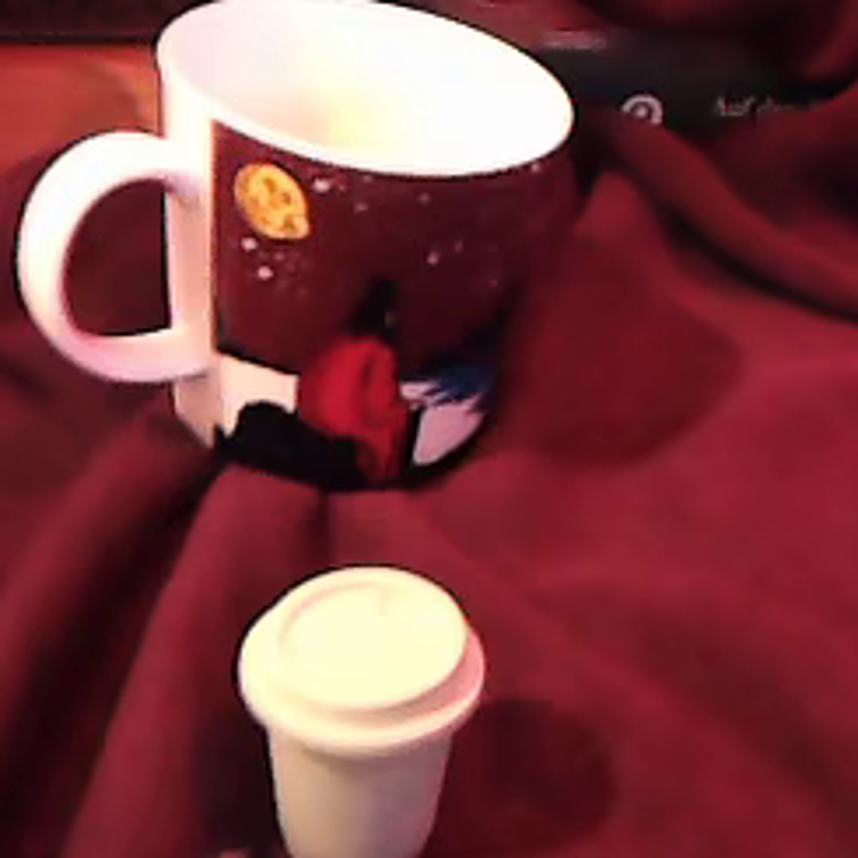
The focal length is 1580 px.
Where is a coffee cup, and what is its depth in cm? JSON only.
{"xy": [355, 320], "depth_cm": 30.9}
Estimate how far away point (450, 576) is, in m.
0.312
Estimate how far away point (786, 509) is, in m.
0.349
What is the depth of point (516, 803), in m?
0.268
